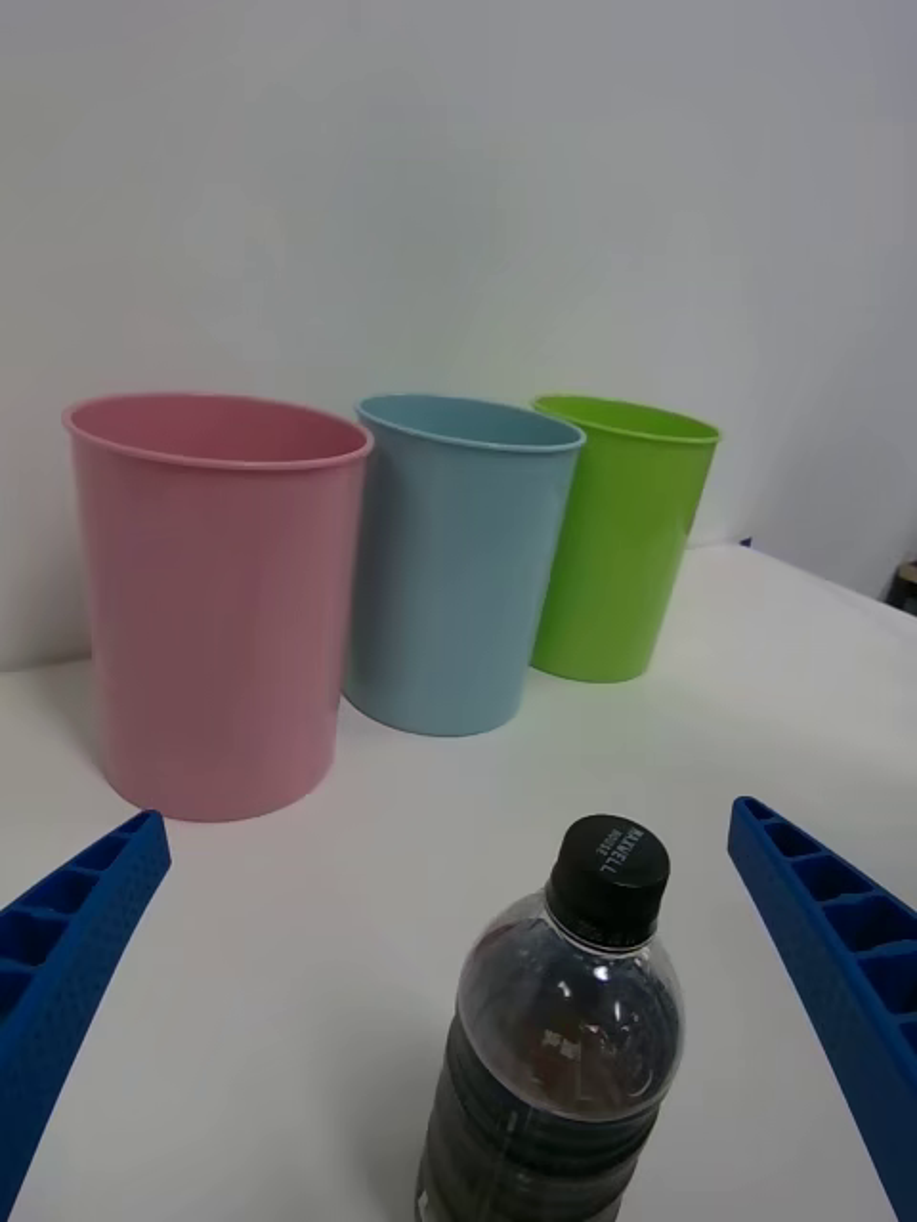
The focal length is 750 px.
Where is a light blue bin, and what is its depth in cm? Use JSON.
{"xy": [461, 558], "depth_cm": 50.4}
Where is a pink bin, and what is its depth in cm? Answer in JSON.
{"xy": [213, 594], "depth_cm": 39.0}
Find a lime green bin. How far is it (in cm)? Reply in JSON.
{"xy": [619, 535], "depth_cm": 61.7}
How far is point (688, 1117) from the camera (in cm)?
32.2
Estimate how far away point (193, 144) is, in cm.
47.8
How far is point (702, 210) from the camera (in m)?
0.77
